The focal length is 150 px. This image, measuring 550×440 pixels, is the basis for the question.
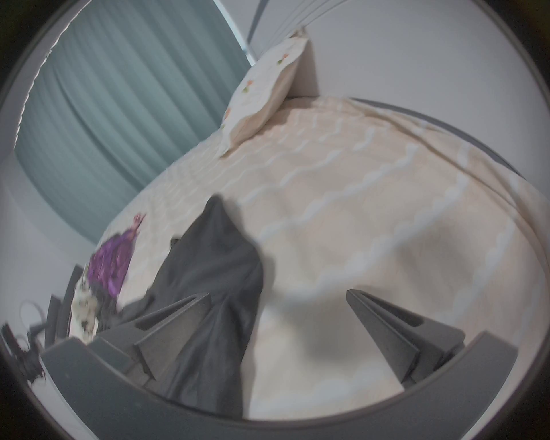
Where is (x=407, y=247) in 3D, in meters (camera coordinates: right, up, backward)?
(0.107, -0.022, -0.093)

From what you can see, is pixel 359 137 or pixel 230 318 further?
pixel 359 137

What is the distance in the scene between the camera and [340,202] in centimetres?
15.0

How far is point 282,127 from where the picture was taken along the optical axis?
1.198 ft

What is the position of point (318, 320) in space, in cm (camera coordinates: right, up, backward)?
(3.2, -7.2, -9.3)

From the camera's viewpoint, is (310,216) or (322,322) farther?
(310,216)

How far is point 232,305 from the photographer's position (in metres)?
0.115

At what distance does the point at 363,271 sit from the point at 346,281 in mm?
15

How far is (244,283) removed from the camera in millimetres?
124

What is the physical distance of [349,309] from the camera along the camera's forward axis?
0.089 metres

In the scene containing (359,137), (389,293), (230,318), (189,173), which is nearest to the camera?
(389,293)

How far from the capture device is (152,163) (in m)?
1.144

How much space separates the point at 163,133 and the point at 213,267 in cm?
151.0

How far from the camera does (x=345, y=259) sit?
0.370 feet

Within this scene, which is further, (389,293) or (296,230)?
(296,230)

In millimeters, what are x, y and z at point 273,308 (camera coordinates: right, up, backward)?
(-1, -72, -111)

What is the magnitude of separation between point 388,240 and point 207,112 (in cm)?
148.5

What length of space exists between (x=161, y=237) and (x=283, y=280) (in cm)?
28.7

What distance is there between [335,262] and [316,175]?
0.400 feet

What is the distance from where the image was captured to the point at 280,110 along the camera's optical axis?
0.431m

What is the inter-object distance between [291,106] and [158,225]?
0.542 metres

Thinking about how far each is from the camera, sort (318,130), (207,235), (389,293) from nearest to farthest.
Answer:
(389,293) → (207,235) → (318,130)

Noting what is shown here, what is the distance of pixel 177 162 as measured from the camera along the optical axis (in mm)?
791
